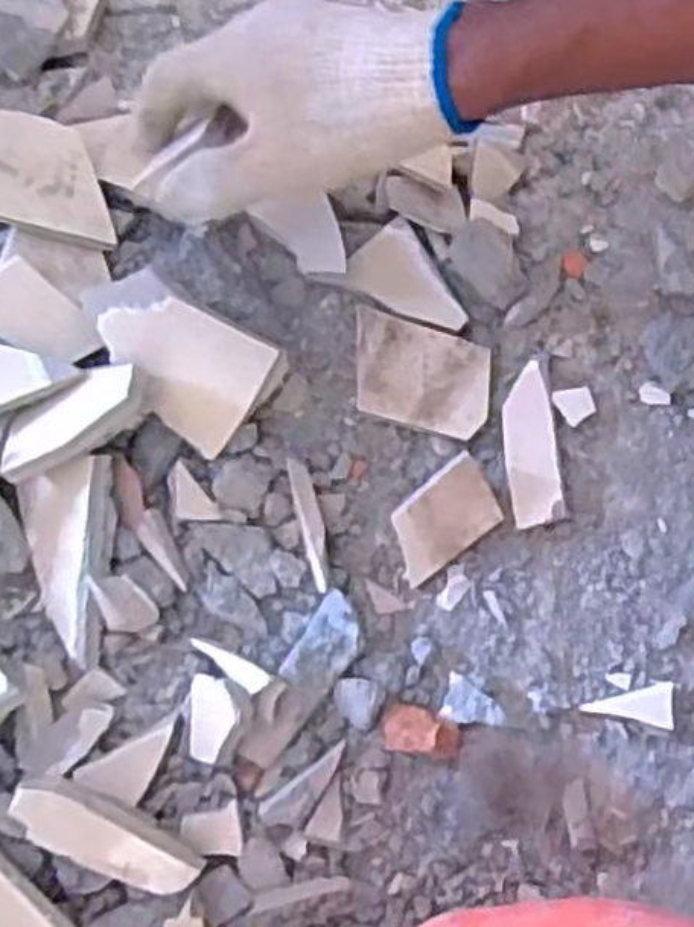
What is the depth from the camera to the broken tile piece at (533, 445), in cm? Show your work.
Opposite edges: (524, 366), (543, 528)
Actual span parallel to the image plane ≈ 8.9 cm
Span in pixels = √((543 - 524)² + (528 - 366)²) = 163 px
Focal length ≈ 1000 px
Distance = focal length × actual span / span in pixels = 1000 × 8.9 / 163 = 54.6 cm
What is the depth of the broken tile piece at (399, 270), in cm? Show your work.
Opposite edges: (389, 222), (459, 333)
Actual span parallel to the image plane ≈ 7.5 cm
Span in pixels = √((459 - 389)² + (333 - 222)²) = 131 px
Distance = focal length × actual span / span in pixels = 1000 × 7.5 / 131 = 57.3 cm
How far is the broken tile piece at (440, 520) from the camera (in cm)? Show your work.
Opposite edges: (400, 554), (488, 482)
Actual span parallel to the image plane ≈ 6.1 cm
Span in pixels = √((488 - 400)² + (554 - 482)²) = 114 px
Distance = focal length × actual span / span in pixels = 1000 × 6.1 / 114 = 53.5 cm
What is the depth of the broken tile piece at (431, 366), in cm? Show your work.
Opposite edges: (355, 358), (489, 401)
Actual span parallel to the image plane ≈ 7.8 cm
Span in pixels = √((489 - 355)² + (401 - 358)²) = 141 px
Distance = focal length × actual span / span in pixels = 1000 × 7.8 / 141 = 55.3 cm
